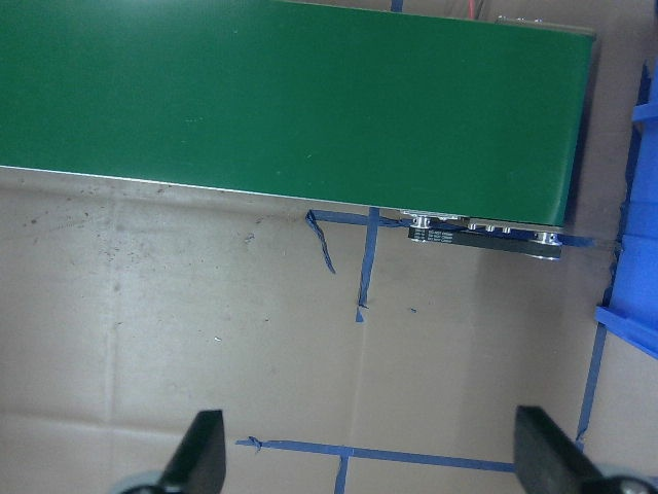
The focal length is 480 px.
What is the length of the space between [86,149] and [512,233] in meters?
0.359

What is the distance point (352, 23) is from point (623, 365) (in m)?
0.418

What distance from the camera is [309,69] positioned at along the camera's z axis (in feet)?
1.235

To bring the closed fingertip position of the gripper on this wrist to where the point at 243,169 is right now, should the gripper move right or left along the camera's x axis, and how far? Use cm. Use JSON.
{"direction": "left", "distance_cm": 8.6}

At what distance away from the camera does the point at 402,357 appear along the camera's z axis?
479 mm

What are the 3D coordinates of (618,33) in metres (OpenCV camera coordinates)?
(0.260, -0.193, 0.434)

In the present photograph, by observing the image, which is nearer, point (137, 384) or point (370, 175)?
point (370, 175)

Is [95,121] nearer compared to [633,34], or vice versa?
[95,121]

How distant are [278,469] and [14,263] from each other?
33.9 cm

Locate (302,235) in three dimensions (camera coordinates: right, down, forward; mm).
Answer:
(-32, -8, 464)

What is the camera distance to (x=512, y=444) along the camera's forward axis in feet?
1.602

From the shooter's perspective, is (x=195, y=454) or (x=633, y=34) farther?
(x=633, y=34)

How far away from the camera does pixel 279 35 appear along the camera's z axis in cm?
37.4

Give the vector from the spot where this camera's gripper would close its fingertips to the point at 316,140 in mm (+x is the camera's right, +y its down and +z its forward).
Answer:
(-26, -143, 223)

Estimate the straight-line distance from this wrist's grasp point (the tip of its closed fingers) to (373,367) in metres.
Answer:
0.329

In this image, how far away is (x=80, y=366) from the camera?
486 mm

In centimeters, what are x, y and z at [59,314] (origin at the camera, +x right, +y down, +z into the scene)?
(-27.9, 7.1, 47.9)

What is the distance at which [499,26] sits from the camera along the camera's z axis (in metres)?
0.369

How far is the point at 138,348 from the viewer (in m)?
0.482

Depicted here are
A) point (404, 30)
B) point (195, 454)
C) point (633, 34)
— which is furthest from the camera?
point (633, 34)

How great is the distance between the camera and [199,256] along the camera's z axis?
469 mm

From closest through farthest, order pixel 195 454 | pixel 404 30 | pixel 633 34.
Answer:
pixel 195 454
pixel 404 30
pixel 633 34

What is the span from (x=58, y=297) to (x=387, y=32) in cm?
40.1

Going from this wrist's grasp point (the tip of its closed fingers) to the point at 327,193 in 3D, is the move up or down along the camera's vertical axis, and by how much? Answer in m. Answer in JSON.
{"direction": "up", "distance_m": 0.101}

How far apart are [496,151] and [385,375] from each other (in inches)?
9.56

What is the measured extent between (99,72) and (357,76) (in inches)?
8.14

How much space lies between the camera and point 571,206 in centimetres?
45.6
